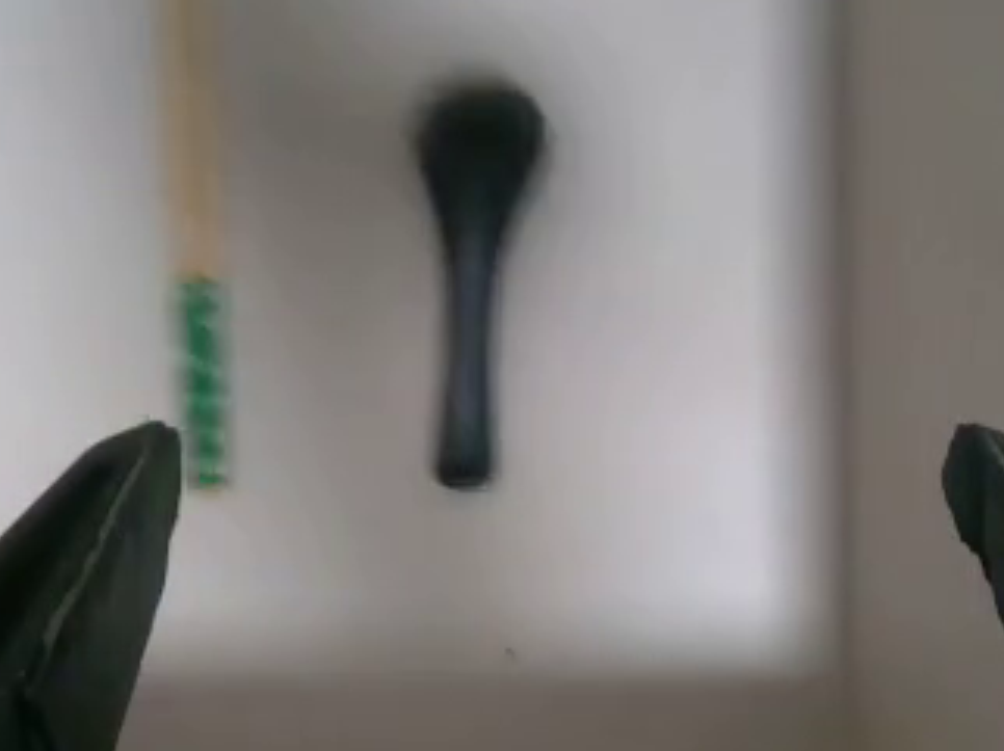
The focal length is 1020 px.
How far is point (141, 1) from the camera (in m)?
0.365
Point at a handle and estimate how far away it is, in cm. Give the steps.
Pixel: (481, 135)
Edges: (481, 82), (481, 484)
Apparent span = 484 - 82 = 402 px
Real span ≈ 14.5 cm
Depth = focal length * real span / apparent span = 1020 * 14.5 / 402 = 36.8 cm
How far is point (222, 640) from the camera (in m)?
0.370
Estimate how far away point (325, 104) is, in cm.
37.2
